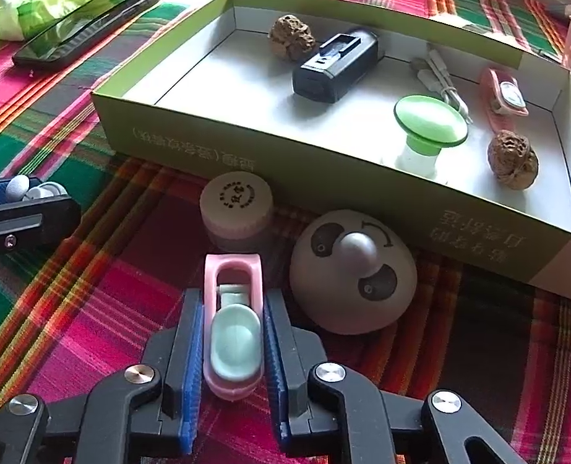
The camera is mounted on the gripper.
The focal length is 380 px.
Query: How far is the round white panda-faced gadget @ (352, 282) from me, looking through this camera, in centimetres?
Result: around 11.7 centimetres
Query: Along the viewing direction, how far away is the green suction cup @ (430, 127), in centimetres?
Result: around 14.0 centimetres
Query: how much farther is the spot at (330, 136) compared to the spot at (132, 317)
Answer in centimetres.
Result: around 5.4 centimetres
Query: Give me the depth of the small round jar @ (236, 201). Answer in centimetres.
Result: around 13.5 centimetres
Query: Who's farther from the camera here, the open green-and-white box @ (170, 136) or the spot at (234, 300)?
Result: the open green-and-white box @ (170, 136)
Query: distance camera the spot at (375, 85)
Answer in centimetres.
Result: around 20.7 centimetres
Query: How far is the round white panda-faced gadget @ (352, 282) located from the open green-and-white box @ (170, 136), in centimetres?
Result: around 9.2 centimetres
